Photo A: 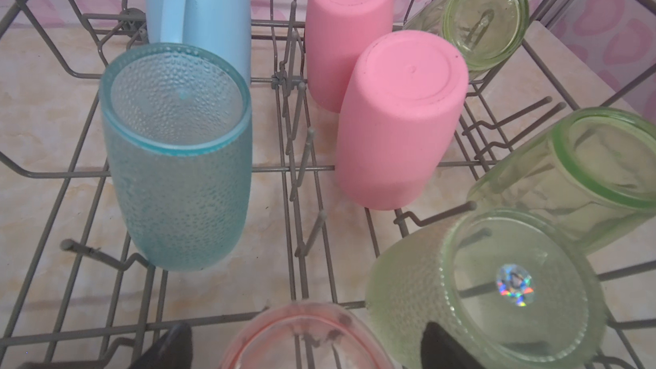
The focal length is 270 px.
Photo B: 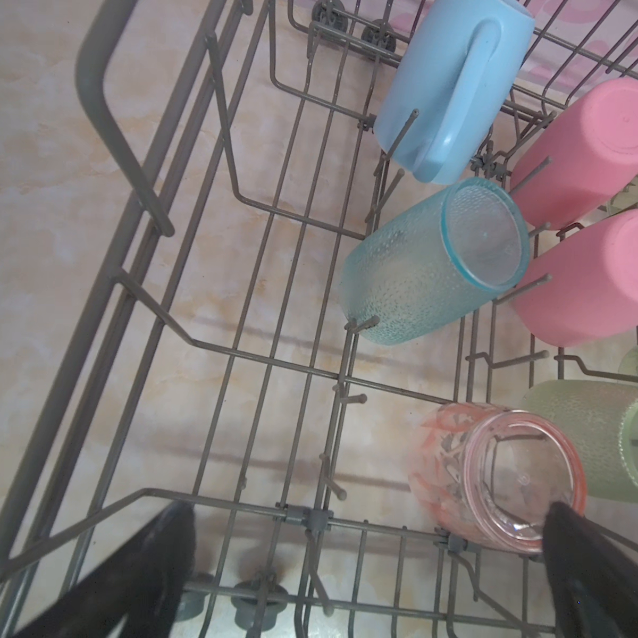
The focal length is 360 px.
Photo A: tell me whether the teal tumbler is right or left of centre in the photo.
left

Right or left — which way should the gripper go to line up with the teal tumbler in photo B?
right

